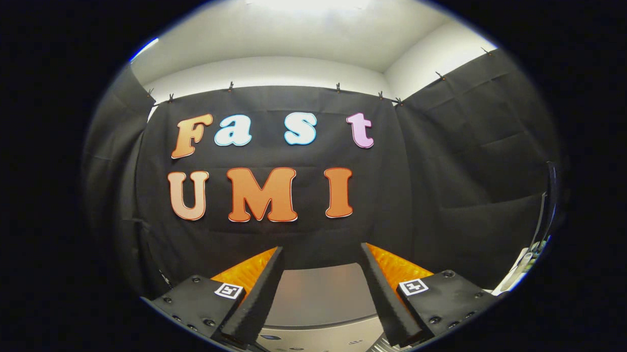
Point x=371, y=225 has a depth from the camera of 87.0 cm.
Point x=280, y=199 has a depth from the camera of 82.4 cm.
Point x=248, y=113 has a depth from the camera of 90.8 cm.
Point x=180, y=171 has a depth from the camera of 75.8 cm.
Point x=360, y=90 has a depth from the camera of 138.0 cm.
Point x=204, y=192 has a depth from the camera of 76.3 cm.
